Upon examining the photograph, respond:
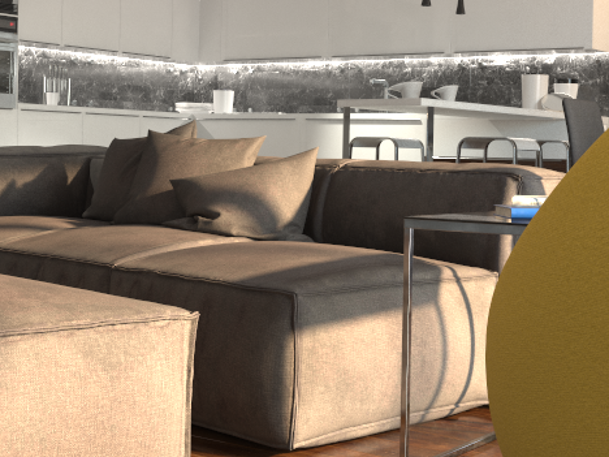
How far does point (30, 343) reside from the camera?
202 centimetres

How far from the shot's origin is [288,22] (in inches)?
373

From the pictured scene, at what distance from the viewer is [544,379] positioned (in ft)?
3.74

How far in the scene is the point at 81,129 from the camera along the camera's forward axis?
8.68 m

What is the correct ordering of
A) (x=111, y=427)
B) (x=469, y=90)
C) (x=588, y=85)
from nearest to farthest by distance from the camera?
(x=111, y=427), (x=588, y=85), (x=469, y=90)

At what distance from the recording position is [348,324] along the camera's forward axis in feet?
8.89

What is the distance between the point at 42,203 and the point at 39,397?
2.50 metres

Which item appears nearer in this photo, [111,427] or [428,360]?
[111,427]

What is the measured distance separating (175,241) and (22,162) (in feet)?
4.47

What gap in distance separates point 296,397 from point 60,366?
714 millimetres

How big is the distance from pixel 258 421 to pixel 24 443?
76 cm

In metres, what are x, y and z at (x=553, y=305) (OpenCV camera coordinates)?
(0.24, 0.07, 1.09)

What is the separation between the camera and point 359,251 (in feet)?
9.90

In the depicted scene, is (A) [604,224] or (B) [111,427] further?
(B) [111,427]

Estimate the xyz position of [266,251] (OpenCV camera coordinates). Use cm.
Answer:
(-10, 6, 299)

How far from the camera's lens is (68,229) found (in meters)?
3.70

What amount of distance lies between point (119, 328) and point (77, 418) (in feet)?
0.59

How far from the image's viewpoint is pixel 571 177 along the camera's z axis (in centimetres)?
105

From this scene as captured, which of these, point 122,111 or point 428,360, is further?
point 122,111

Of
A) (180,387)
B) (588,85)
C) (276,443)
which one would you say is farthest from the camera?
(588,85)

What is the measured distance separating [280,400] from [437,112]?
4616 mm

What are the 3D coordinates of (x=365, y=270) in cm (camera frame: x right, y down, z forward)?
(15, 10, 283)

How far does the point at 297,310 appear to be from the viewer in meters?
2.60
